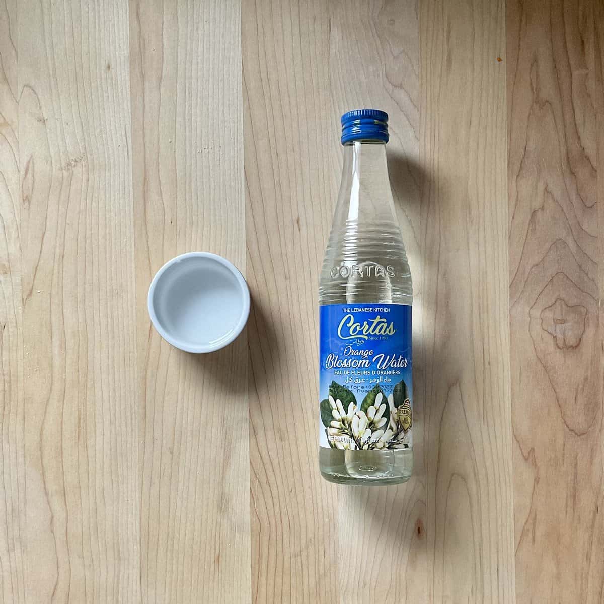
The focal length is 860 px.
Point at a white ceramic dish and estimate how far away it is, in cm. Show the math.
Pixel: (199, 301)
Edge pixels: (153, 280), (244, 324)
Apparent size = sqrt((244 - 153)^2 + (324 - 280)^2) = 101 px
True size: about 6.6 cm
Distance = focal length * true size / apparent size = 860 * 6.6 / 101 = 56.2 cm
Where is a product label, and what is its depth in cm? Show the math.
Pixel: (365, 376)
Edge pixels: (365, 304), (366, 449)
Apparent size = sqrt((366 - 365)^2 + (449 - 304)^2) = 145 px
True size: about 8.7 cm
Distance = focal length * true size / apparent size = 860 * 8.7 / 145 = 51.6 cm
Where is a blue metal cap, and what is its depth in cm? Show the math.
Pixel: (364, 126)
Edge pixels: (342, 127), (387, 124)
Apparent size = sqrt((387 - 342)^2 + (127 - 124)^2) = 45 px
True size: about 2.8 cm
Distance = focal length * true size / apparent size = 860 * 2.8 / 45 = 53.5 cm
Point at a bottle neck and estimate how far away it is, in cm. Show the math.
Pixel: (365, 184)
Edge pixels: (364, 142), (366, 218)
Apparent size = sqrt((366 - 364)^2 + (218 - 142)^2) = 76 px
True size: about 4.8 cm
Distance = focal length * true size / apparent size = 860 * 4.8 / 76 = 54.3 cm
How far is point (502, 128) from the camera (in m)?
0.566
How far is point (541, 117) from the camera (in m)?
0.566
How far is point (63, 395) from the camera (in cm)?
56.7
